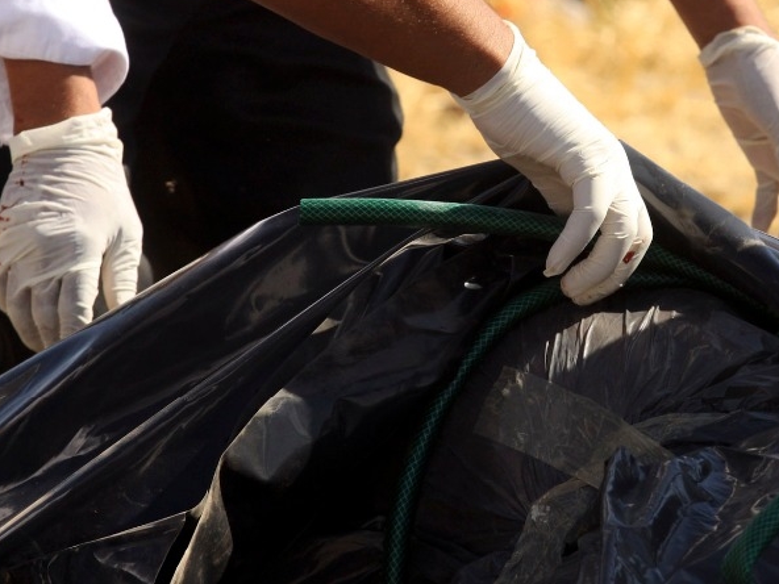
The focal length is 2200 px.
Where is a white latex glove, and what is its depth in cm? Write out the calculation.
Pixel: (565, 171)
Edges: (508, 24), (624, 279)
Size in the image = sqrt((624 - 508)^2 + (279 - 24)^2) = 280 px
True size: about 17.9 cm
Distance from the camera = focal length * true size / size in the image = 2200 * 17.9 / 280 = 140.6 cm
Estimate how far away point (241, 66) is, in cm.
185.8
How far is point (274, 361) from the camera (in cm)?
135.4
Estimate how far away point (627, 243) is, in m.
1.361
